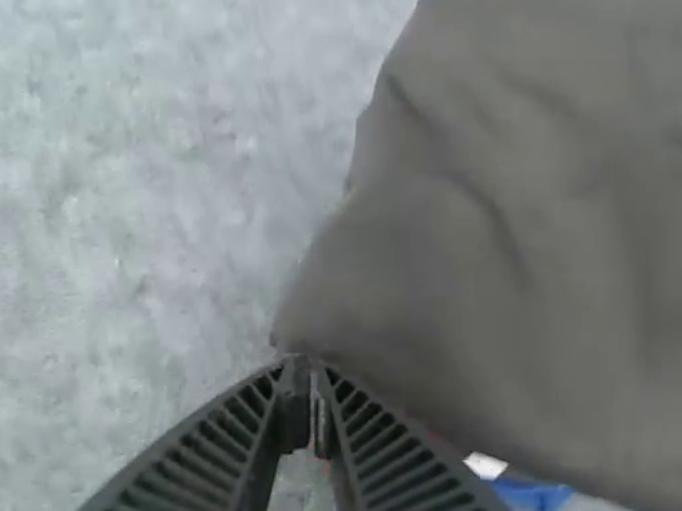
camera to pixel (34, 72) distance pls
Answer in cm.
around 26.6 centimeters
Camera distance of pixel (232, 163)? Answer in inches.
around 10.3 inches
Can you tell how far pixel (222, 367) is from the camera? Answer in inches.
around 8.6 inches
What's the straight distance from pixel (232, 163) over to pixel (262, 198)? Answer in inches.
around 0.8 inches
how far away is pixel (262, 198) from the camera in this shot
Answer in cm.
around 25.6 centimeters
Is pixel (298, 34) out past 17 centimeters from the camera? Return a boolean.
true
